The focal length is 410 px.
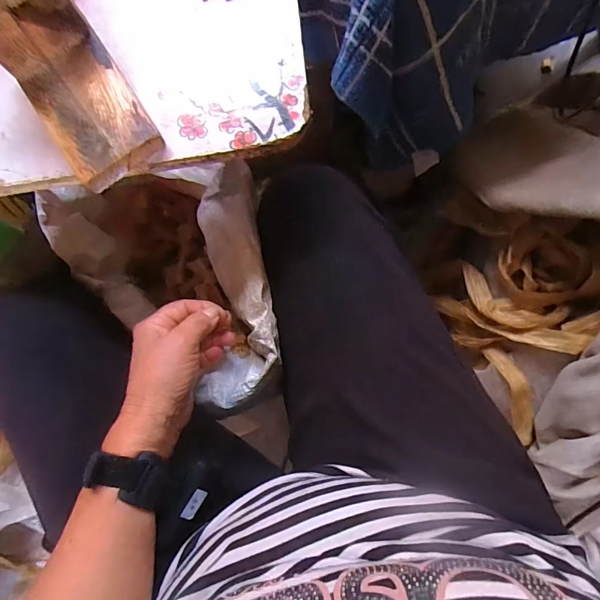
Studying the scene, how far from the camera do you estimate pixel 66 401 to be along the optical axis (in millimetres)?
392

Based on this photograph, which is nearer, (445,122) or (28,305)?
(28,305)

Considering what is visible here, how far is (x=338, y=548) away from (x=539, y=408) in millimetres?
407

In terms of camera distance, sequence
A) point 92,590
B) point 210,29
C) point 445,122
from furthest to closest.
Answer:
point 445,122
point 210,29
point 92,590

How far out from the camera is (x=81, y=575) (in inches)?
9.74

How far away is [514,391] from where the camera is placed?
513 mm

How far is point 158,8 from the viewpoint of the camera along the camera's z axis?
31.3cm

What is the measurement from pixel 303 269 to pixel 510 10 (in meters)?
0.30

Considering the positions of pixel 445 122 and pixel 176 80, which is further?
pixel 445 122

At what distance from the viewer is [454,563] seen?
16.6 centimetres

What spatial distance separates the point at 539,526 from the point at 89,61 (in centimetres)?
45.7

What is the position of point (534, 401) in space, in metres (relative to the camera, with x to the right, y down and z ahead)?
(0.300, 0.131, 0.518)

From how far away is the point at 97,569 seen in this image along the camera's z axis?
252mm

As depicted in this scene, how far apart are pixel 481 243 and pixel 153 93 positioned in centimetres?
42.9

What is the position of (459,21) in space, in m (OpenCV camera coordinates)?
(0.133, -0.231, 0.365)

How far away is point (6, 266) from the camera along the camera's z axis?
65.5cm

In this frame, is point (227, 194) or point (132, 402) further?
point (227, 194)

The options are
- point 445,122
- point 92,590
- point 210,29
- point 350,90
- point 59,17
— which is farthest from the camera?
point 445,122

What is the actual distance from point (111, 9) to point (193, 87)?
0.09 metres

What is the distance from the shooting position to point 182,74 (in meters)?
0.31

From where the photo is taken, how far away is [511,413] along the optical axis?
1.739ft

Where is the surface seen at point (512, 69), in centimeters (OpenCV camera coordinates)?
(36.6, -39.2, 74.4)

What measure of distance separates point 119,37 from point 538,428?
2.012ft
